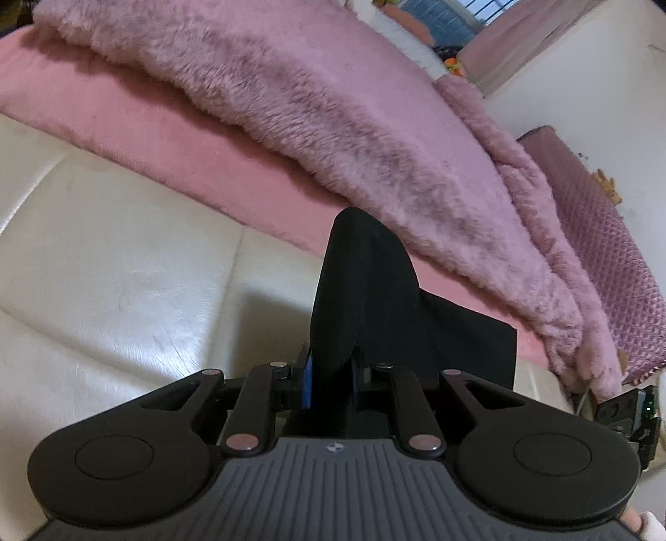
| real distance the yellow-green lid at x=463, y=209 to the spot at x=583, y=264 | no yellow-green lid visible |
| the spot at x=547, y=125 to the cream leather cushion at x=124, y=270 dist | 9 feet |
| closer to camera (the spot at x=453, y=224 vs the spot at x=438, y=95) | the spot at x=453, y=224 |
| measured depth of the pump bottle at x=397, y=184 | not visible |
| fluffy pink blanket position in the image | x=333, y=107 |
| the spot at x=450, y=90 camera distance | 5 feet |
